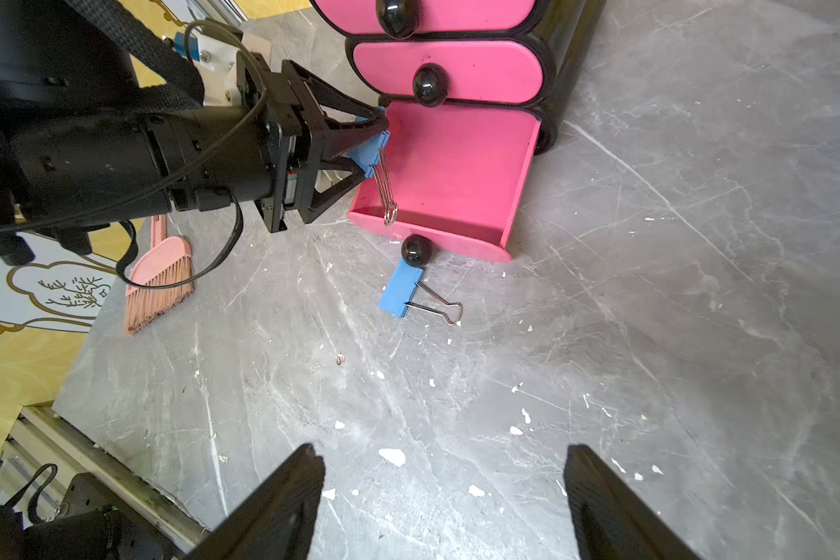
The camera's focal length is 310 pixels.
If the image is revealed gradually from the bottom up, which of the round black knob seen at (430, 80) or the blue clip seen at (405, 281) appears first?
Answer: The blue clip
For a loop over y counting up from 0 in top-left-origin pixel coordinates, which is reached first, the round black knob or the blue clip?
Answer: The round black knob
